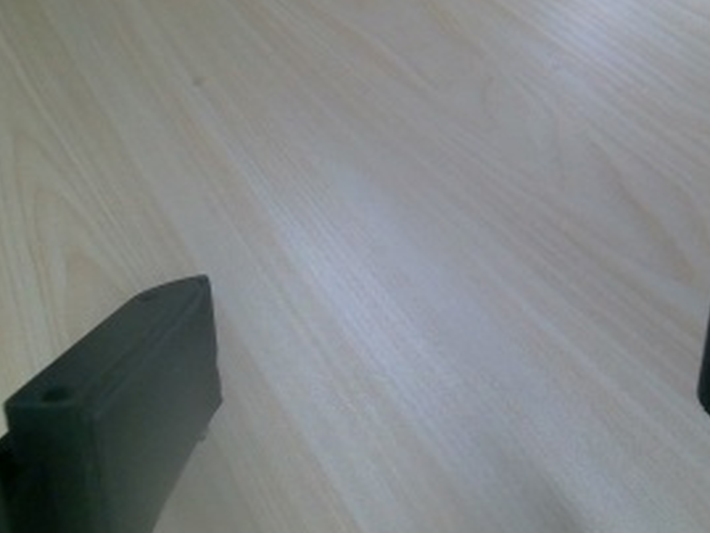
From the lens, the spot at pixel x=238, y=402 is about 7 in away.
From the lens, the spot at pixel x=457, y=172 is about 9 in away.
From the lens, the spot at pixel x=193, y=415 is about 4 in away.
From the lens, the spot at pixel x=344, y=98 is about 10 in away.
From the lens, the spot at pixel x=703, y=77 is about 9 in away.
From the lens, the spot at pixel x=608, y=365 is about 7 in away.
